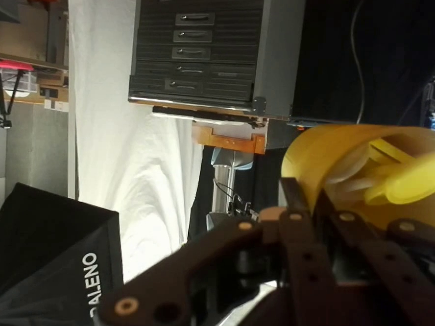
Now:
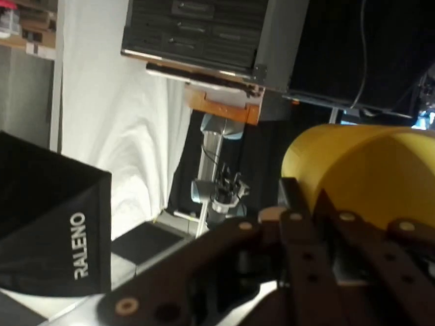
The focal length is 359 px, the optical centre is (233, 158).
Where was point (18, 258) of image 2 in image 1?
[35, 301]
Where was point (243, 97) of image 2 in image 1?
[248, 129]
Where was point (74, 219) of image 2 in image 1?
[86, 259]
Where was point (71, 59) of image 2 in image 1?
[83, 110]
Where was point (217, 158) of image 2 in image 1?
[229, 190]
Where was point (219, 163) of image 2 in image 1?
[232, 195]
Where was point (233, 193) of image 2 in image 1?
hidden
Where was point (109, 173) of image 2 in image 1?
[116, 212]
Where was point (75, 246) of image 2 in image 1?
[89, 286]
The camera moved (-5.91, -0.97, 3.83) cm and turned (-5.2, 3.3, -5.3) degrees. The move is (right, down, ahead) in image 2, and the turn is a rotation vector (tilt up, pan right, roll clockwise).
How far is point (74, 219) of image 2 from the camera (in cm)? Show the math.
In image 1: (86, 259)
Lens distortion: small
Corrected for the turn = (86, 259) rotated by (5.2, -3.3, 5.3) degrees = (57, 212)
Shift in x = 57 − 74 = -17 px
Pixels from centre = 57 − 233 = -176 px
Depth = (focal length × move right − pixels from centre × move ahead) ÷ shift = (359 × (-5.91) − (-176) × 3.83) ÷ (-17) = (-2121.69 − (-674.08)) ÷ (-17) = -1447.61 ÷ (-17) = 85.2 cm
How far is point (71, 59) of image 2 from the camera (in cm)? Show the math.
In image 1: (83, 110)
Lens distortion: small
Corrected for the turn = (83, 110) rotated by (5.2, -3.3, 5.3) degrees = (62, 59)
Shift in x = 62 − 71 = -9 px, too small to triangulate
Estimated depth ≈ 170.2 cm
